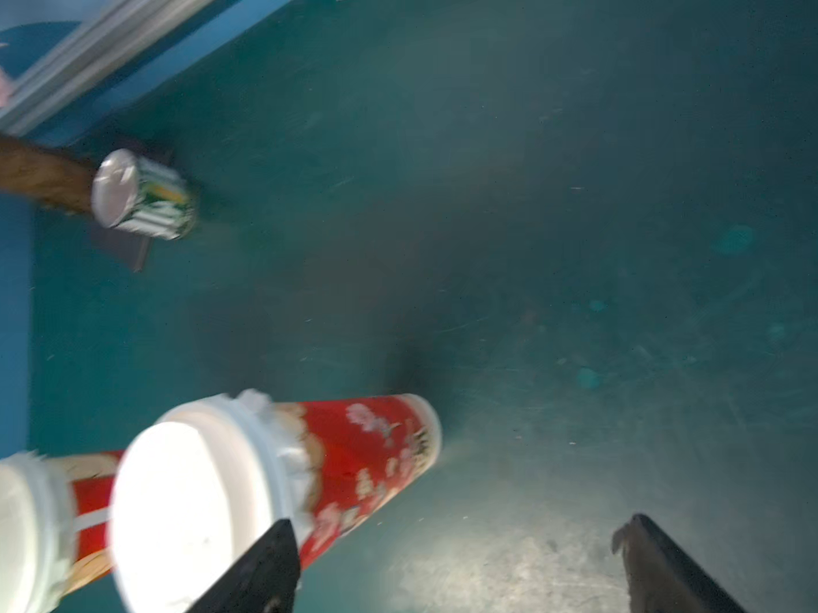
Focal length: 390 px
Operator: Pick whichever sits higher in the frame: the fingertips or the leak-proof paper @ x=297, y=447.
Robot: In the frame, the leak-proof paper @ x=297, y=447 appears higher than the fingertips.
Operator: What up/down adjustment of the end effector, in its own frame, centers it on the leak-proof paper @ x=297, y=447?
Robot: It's 3.1 cm down.
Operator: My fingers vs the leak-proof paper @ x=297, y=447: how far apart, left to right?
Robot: Best guess: 6.8 cm to the left.
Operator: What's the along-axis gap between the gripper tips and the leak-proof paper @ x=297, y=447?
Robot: Around 6.6 cm forward.
